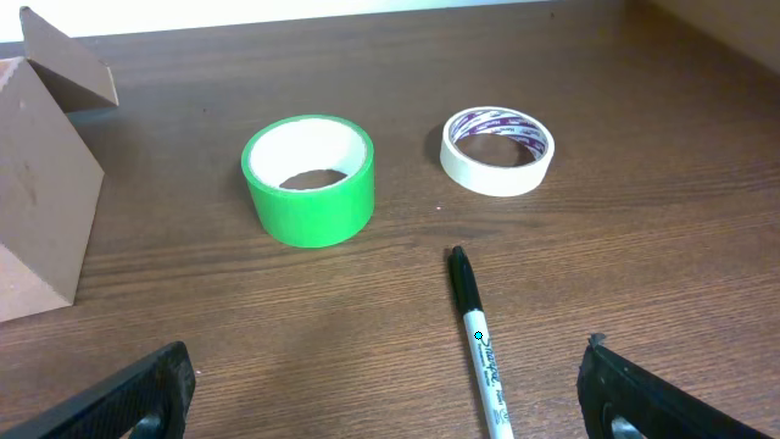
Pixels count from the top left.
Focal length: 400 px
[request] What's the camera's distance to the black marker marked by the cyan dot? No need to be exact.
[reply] ~22 cm
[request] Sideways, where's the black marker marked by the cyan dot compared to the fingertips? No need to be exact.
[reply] right by 5 cm
